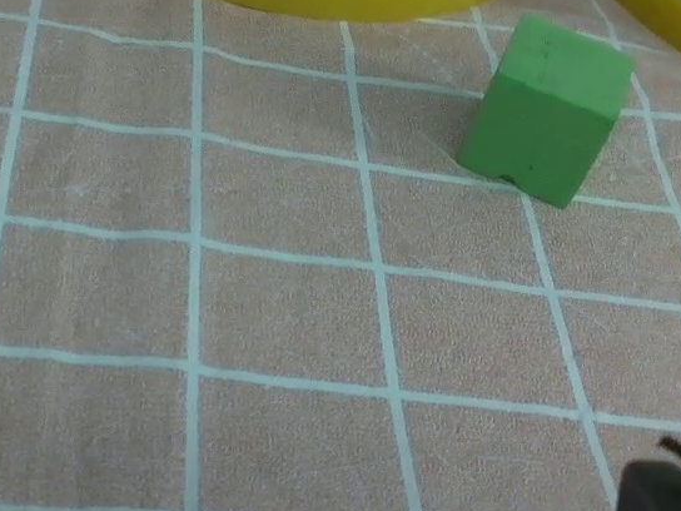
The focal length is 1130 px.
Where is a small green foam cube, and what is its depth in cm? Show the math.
Position in the image: (562, 77)
Opposite edges: (515, 185), (583, 36)
Span in the image = √((583 - 515)² + (185 - 36)²) = 164 px
True span ≈ 4.8 cm
Depth = focal length × true span / span in the image = 1130 × 4.8 / 164 = 33.1 cm
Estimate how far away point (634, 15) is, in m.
0.42
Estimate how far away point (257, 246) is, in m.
0.29
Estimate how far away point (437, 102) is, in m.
0.35
